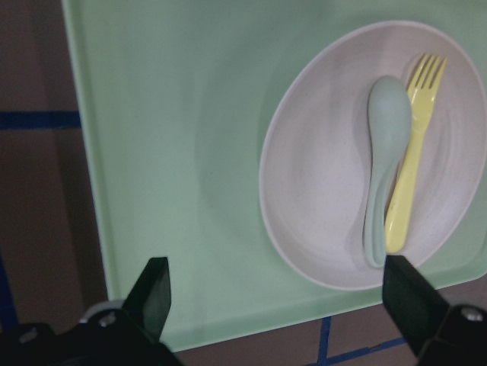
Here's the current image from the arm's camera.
The plate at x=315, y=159 lies at roughly 27 centimeters from the camera.
In the camera picture, the jaws need to travel toward the fork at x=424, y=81 by going up.
In the left-right direction, the spoon is displaced from the claw by 9 centimeters right.
The horizontal offset in the image from the tool tip to the fork is 12 centimeters right.
Along the tool axis, the fork sits beyond the tool tip by 14 centimeters.
Relative to where the jaws point in the wrist view, the spoon is 7 centimeters up.
Lining the jaws up with the plate requires a translation of 4 centimeters right and 3 centimeters up.
